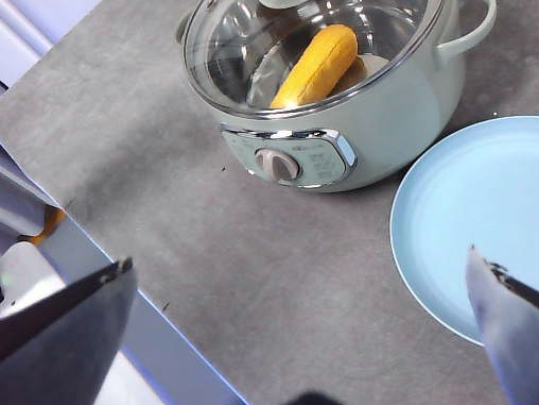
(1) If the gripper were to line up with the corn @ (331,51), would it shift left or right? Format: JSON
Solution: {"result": "right"}
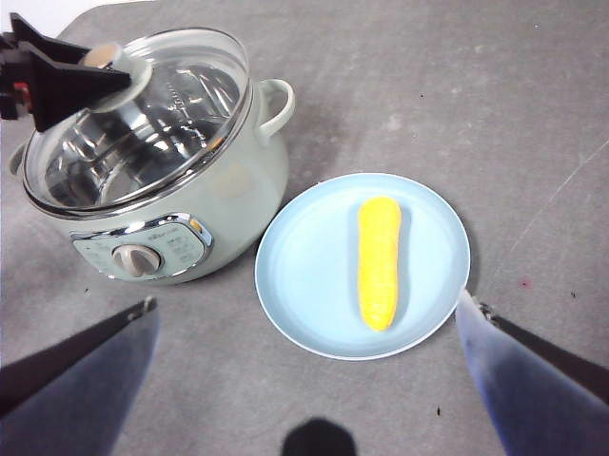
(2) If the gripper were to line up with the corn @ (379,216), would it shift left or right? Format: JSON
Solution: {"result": "right"}
